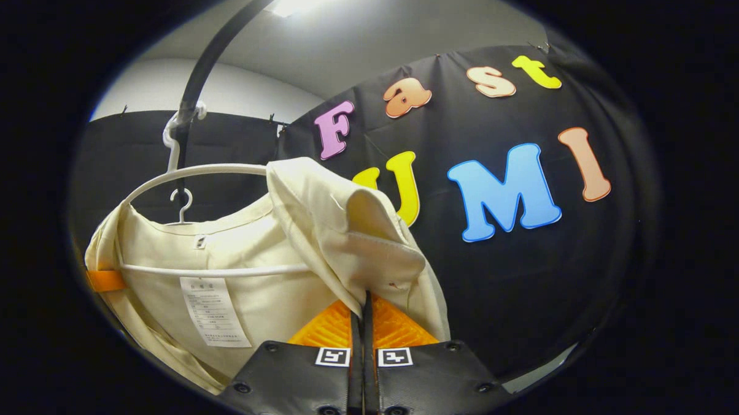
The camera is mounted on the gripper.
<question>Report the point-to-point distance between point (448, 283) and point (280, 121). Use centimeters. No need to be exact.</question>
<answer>160 cm.</answer>
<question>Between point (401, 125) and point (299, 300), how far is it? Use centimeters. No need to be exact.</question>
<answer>78 cm.</answer>
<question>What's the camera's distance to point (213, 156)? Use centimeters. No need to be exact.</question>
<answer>81 cm.</answer>
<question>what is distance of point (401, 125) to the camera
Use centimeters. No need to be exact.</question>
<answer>73 cm.</answer>
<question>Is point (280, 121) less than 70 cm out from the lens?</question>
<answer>No.</answer>
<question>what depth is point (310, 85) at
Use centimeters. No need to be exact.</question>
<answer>213 cm.</answer>
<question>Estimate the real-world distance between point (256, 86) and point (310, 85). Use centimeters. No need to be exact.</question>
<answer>76 cm.</answer>
